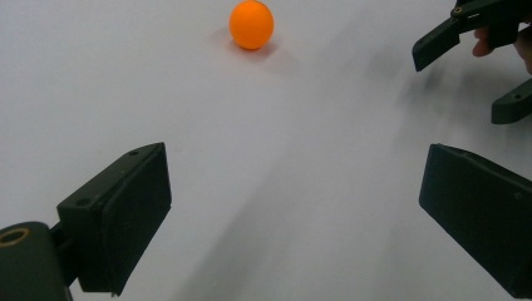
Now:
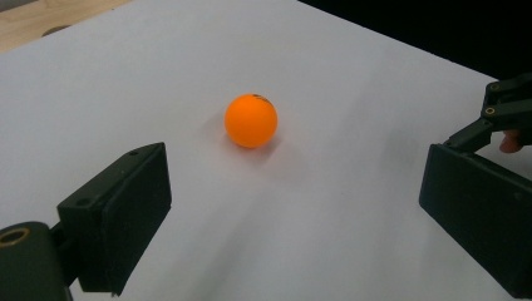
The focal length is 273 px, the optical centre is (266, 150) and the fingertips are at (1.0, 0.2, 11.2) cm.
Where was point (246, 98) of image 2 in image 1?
[247, 3]
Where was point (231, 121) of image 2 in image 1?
[234, 24]
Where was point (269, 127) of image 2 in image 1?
[267, 29]
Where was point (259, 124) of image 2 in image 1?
[258, 26]
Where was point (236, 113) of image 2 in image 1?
[238, 17]
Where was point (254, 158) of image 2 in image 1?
[255, 58]
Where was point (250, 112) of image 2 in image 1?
[250, 15]
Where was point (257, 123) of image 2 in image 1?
[257, 25]
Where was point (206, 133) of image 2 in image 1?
[214, 40]
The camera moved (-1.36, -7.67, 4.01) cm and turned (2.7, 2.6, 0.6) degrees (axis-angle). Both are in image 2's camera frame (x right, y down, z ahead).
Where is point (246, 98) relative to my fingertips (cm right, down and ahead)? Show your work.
In image 1: (247, 3)
Lens distortion: small
Corrected for the turn = (247, 3) rotated by (-2.7, -2.6, -0.6) degrees = (234, 19)
Shift in y = 19 − 98 = -79 px
Pixels from centre = 19 − 150 = -131 px
Depth = (focal length × move down − pixels from centre × move ahead) ÷ shift = (273 × (-7.67) − (-131) × 4.01) ÷ (-79) = (-2093.91 − (-525.31)) ÷ (-79) = -1568.6 ÷ (-79) = 19.9 cm
Right of the camera = (x − centre x) × depth ÷ focal length = (246 − 266) × 19.9 ÷ 273 = -1.5 cm
Down from the camera = (y − centre y) × depth ÷ focal length = (98 − 150) × 19.9 ÷ 273 = -3.8 cm
Offset = (right, down, depth) − fingertips = (-1.5, -3.8, 19.9) − (1.0, 0.2, 11.2) = (-2.5, -4.0, 8.7) cm
If I closed now, would that point be between the fingertips? no
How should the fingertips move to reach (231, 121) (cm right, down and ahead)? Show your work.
In image 1: (234, 24)
Lens distortion: small
Corrected for the turn = (234, 24) rotated by (-2.7, -2.6, -0.6) degrees = (221, 39)
Shift in y = 39 − 121 = -82 px
Pixels from centre = 39 − 150 = -111 px
Depth = (focal length × move down − pixels from centre × move ahead) ÷ shift = (273 × (-7.67) − (-111) × 4.01) ÷ (-82) = (-2093.91 − (-445.11)) ÷ (-82) = -1648.8 ÷ (-82) = 20.1 cm
Right of the camera = (x − centre x) × depth ÷ focal length = (231 − 266) × 20.1 ÷ 273 = -2.6 cm
Down from the camera = (y − centre y) × depth ÷ focal length = (121 − 150) × 20.1 ÷ 273 = -2.1 cm
Offset = (right, down, depth) − fingertips = (-2.6, -2.1, 20.1) − (1.0, 0.2, 11.2) = (-3.6, -2.3, 8.9) cm
If I closed now, would that point be between the fingertips? no
